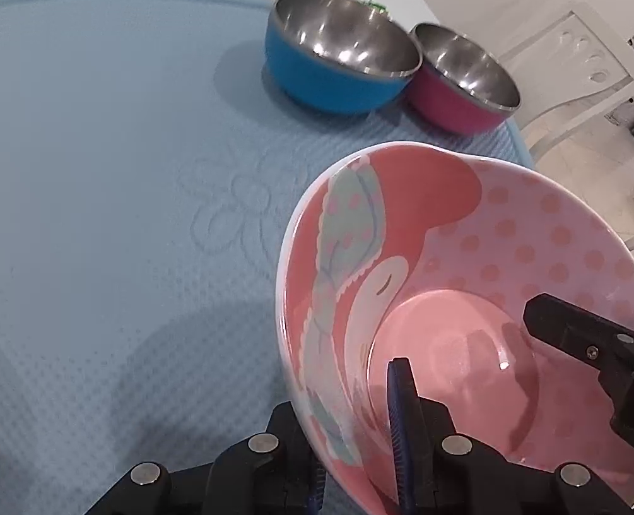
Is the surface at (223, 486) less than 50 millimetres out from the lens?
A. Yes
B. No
B. No
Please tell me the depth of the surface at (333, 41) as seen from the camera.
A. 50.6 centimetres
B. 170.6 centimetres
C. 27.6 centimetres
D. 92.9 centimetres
C. 27.6 centimetres
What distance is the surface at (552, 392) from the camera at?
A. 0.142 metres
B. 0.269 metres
A. 0.142 metres
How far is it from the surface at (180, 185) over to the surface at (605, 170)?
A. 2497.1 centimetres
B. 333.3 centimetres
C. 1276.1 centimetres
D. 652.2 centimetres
B. 333.3 centimetres
